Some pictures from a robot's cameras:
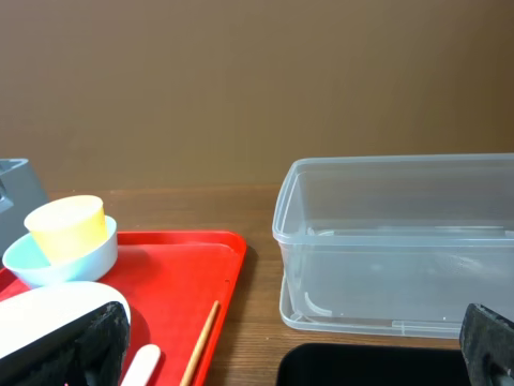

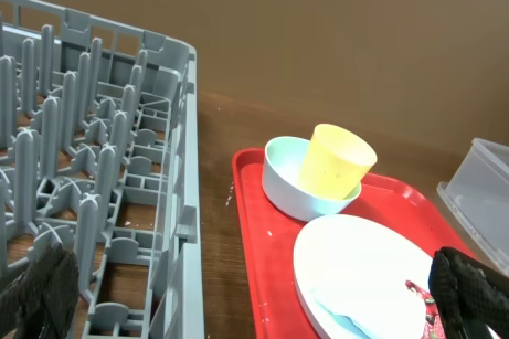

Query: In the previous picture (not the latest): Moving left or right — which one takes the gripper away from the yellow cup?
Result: Right
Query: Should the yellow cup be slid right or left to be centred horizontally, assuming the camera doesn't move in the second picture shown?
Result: Left
